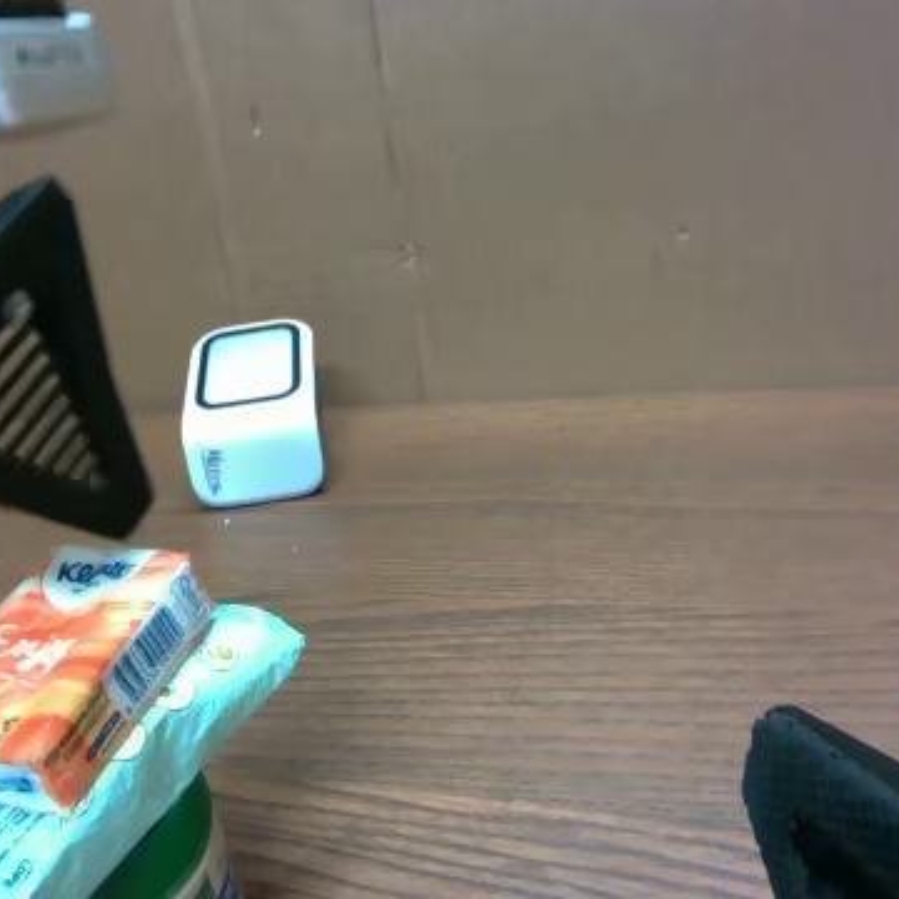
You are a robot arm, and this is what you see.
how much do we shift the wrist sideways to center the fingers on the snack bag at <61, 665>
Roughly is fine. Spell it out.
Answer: left seventy-eight millimetres
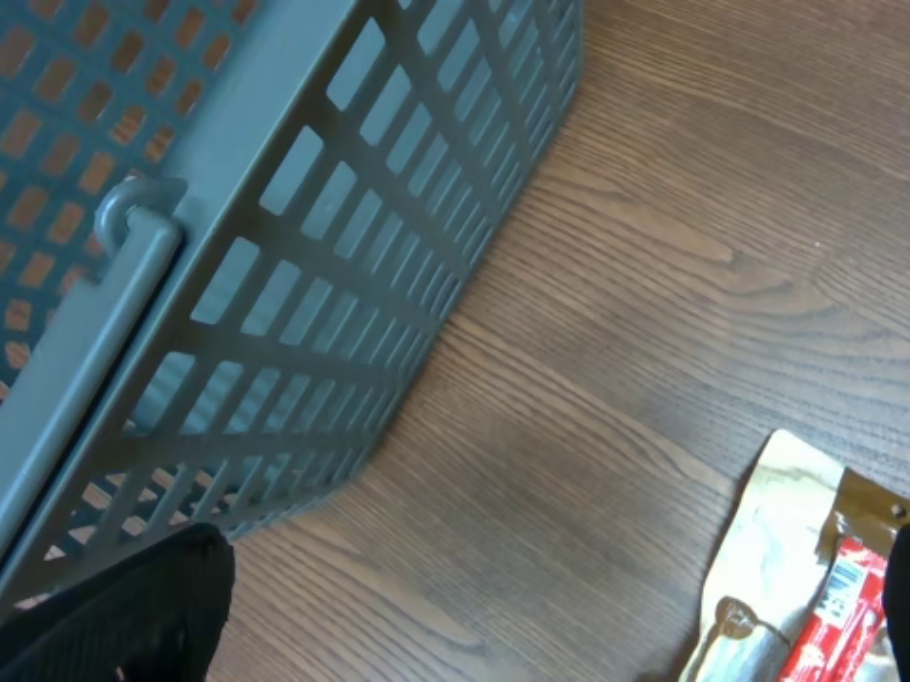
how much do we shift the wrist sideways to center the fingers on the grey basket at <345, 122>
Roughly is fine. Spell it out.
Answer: left fifty-nine millimetres
